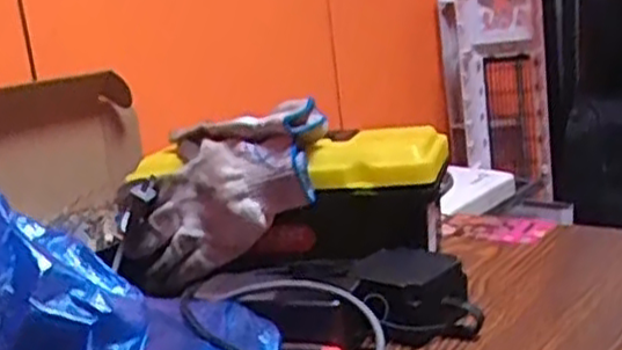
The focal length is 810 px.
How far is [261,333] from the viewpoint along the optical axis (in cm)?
57.2

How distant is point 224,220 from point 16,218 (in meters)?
0.276

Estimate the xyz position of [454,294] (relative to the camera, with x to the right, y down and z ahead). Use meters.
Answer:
(0.108, 0.090, 0.609)

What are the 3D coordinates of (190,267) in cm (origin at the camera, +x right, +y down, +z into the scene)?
(-11.1, 8.5, 74.5)

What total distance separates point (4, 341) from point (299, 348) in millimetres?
248

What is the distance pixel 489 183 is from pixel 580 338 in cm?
61.2

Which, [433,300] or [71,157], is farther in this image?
[71,157]

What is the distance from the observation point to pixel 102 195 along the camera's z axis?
992 mm

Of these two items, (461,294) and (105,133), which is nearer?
(461,294)

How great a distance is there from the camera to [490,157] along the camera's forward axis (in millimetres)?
1609

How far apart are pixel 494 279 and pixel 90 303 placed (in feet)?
1.286

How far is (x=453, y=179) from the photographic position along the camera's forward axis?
1234 mm

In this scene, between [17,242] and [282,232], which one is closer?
[17,242]

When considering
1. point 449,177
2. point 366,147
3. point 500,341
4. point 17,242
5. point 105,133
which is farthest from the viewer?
point 449,177

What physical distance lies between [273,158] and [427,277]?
6.99 inches

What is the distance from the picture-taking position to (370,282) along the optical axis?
0.609 metres

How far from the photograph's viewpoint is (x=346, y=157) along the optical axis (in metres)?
0.704

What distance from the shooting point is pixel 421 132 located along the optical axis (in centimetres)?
70.7

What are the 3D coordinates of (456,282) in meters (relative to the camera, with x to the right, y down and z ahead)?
(0.110, 0.081, 0.612)

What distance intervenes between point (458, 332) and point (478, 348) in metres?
0.026

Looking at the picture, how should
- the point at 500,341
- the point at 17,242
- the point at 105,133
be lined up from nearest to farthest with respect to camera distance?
the point at 17,242 → the point at 500,341 → the point at 105,133

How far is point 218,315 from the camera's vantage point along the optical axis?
1.878 ft

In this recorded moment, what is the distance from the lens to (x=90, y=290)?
16.20 inches
